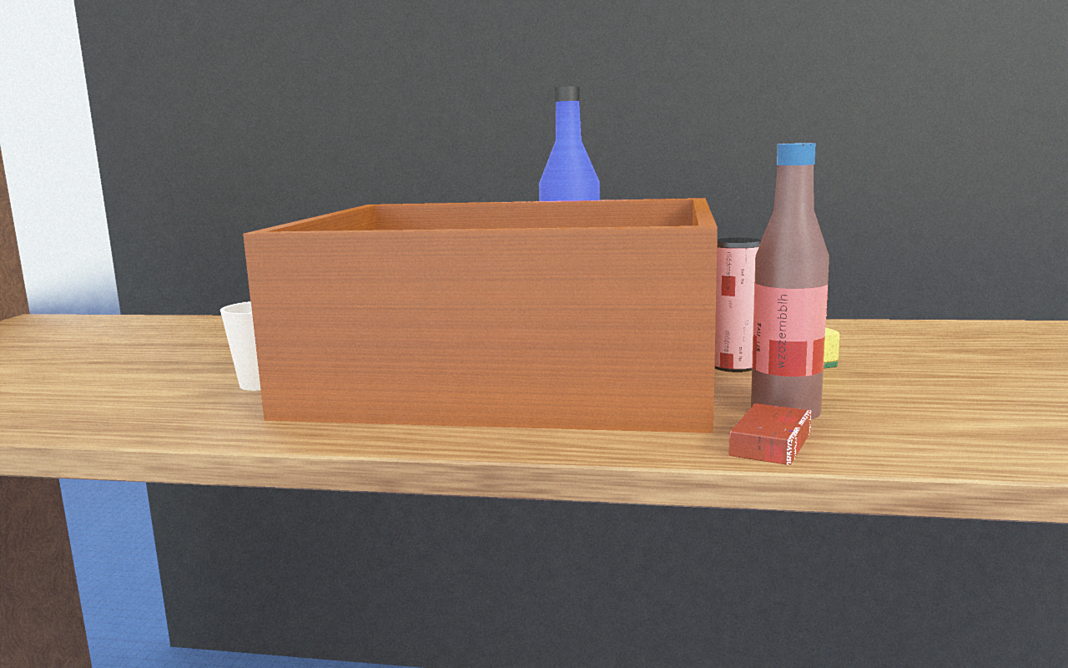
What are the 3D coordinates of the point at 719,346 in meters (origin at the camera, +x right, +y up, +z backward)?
(0.192, -0.012, -0.857)

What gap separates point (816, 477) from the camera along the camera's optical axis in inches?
23.57

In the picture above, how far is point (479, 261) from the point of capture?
68.7 cm

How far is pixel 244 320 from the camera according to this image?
82.3 cm

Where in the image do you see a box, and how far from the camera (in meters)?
(770, 433), 0.626 meters

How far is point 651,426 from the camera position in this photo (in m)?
0.70

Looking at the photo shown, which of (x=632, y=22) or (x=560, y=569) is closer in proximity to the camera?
(x=632, y=22)

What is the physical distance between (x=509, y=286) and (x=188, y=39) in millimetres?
1015

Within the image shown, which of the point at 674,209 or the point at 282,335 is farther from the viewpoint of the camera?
the point at 674,209

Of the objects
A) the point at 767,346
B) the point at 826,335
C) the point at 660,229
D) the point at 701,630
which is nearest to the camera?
the point at 660,229

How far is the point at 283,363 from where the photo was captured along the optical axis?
29.09 inches

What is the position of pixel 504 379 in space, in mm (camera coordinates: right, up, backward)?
(-25, -39, -708)

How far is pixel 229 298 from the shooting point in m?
1.50

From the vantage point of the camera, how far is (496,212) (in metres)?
0.97

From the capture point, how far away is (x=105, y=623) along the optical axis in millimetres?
1798

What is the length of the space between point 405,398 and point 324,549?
38.30 inches

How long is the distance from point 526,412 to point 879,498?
0.931 ft

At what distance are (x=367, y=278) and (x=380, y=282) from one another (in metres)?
0.01
